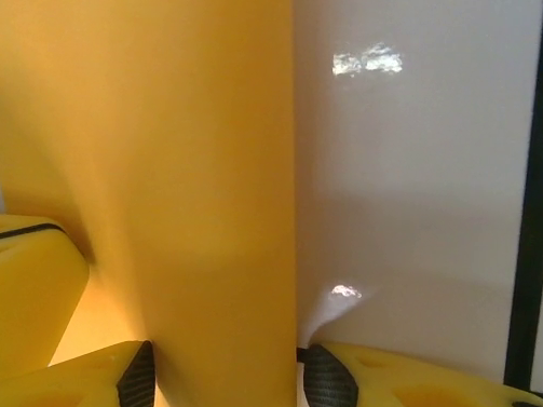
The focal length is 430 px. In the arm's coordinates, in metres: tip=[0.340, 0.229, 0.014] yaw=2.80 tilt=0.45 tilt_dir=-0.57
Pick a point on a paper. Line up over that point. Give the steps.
Paper: pixel (153, 157)
Going straight down, the gripper lands at: (237, 360)
Gap right in the picture ≈ -0.014 m
Gap up in the picture ≈ 0.046 m
Picture right, in the arm's axes = (cos(yaw), sin(yaw)) = (cos(2.80), sin(2.80)) = (-0.942, 0.335)
Picture up, in the arm's axes = (-sin(yaw), cos(yaw)) = (-0.335, -0.942)
Move = gap right × picture right + gap up × picture up = -0.014 × (-0.942, 0.335) + 0.046 × (-0.335, -0.942) = (-0.002, -0.048) m
Target = tip + move = (0.340, 0.229) + (-0.002, -0.048) = (0.338, 0.181) m
Length of the move = √((-0.002)² + (-0.048)²) = 0.048 m
Lined up before moving (within 0.02 m)? 0.048 ≥ 0.02, so no
